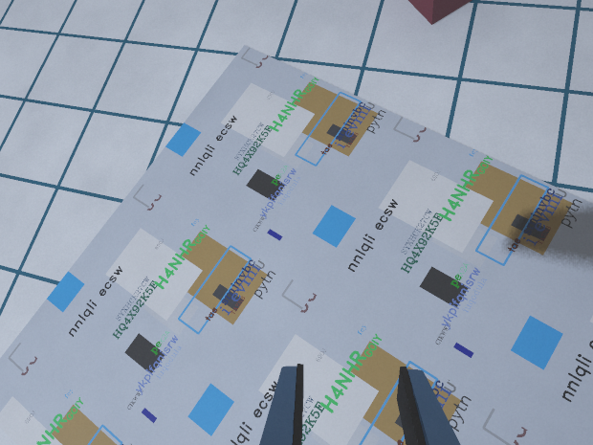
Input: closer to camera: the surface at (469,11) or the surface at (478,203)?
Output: The surface at (478,203) is closer to the camera.
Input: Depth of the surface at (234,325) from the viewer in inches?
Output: The depth is 8.3 inches.
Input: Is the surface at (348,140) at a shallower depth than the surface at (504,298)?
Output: No.
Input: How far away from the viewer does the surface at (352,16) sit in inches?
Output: Close to 10.1 inches.
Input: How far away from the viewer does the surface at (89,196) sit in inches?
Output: Looks like 9.8 inches.
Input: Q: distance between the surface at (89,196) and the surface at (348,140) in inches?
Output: Just about 5.1 inches.
